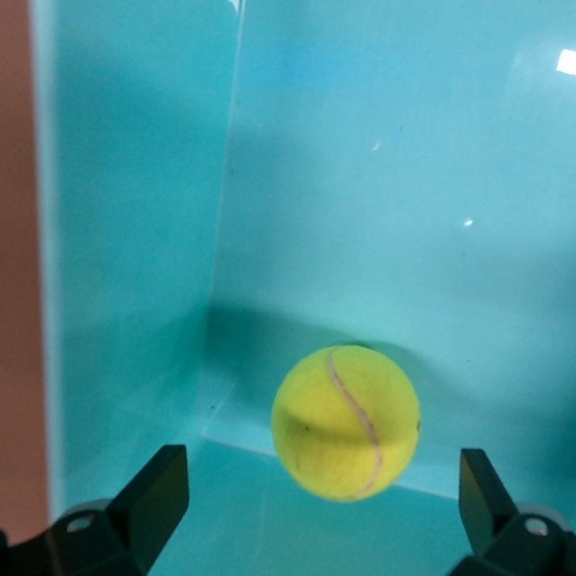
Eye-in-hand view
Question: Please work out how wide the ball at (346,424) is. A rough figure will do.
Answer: 6 centimeters.

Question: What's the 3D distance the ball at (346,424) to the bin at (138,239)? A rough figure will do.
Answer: 10 centimeters.

